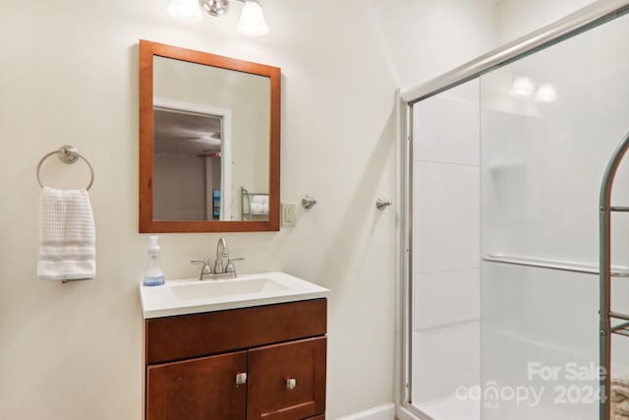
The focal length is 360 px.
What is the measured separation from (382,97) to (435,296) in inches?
44.7

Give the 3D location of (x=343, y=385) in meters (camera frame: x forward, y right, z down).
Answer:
(1.84, 0.15, 0.89)

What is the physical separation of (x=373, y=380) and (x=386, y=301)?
0.42m

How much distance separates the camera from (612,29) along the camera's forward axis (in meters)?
1.32

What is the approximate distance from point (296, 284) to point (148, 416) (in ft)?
2.08

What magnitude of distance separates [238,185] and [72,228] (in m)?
0.63

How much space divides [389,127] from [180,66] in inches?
43.3

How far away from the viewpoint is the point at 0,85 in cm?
122

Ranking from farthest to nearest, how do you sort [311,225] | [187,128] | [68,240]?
[311,225], [187,128], [68,240]

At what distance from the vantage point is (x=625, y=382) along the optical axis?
1147 mm

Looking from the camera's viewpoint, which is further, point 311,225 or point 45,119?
point 311,225

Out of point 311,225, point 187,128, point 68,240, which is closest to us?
point 68,240

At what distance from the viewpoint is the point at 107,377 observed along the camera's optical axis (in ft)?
4.43

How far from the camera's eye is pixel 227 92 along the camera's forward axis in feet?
5.16

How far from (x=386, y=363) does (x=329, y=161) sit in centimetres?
113

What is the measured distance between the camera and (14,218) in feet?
4.07

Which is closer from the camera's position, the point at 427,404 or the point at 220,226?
the point at 220,226

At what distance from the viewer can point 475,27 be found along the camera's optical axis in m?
2.37

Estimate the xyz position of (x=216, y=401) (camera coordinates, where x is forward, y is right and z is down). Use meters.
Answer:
(1.11, -0.30, 0.59)

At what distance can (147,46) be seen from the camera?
140 cm

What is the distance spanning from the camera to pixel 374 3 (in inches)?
77.0

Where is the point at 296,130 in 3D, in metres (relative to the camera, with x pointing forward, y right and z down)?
(1.73, -0.09, -0.38)

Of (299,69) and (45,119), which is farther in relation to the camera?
(299,69)
